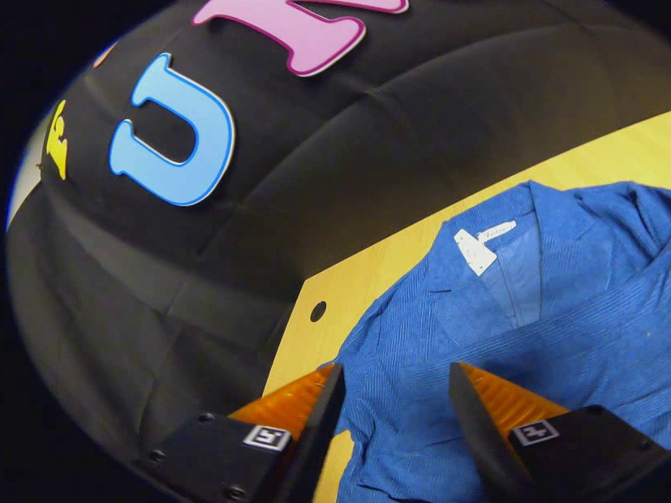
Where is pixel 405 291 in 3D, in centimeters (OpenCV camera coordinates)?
(9.0, 5.9, 32.5)

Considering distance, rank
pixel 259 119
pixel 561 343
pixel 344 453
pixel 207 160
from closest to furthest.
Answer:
pixel 561 343 < pixel 344 453 < pixel 259 119 < pixel 207 160

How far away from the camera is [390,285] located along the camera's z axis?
0.371 m

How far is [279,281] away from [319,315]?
22.3 cm

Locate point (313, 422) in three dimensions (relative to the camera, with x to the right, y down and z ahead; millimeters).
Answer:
(-12, 73, 79)

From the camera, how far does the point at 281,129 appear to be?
12.93 inches

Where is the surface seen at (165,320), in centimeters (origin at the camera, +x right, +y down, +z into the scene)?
(-51.4, 21.6, 61.5)

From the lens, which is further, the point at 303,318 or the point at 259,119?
the point at 303,318

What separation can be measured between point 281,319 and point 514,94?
0.803 m

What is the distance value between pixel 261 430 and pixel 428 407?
18.4 centimetres

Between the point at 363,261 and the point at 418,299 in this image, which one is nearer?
the point at 418,299

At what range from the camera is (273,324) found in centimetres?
74.6

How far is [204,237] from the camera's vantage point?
54.9cm

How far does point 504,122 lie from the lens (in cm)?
25.1

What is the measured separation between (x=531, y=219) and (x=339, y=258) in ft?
1.297

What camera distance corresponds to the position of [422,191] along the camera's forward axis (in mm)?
385

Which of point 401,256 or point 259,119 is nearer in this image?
point 259,119

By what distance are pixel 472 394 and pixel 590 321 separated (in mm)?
135

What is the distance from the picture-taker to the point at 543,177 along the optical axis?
0.268m

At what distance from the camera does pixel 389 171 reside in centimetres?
36.6

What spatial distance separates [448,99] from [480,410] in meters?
0.350

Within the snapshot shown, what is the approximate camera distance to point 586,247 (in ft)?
0.519

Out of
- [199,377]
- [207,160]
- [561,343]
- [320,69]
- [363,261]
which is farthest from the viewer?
[199,377]
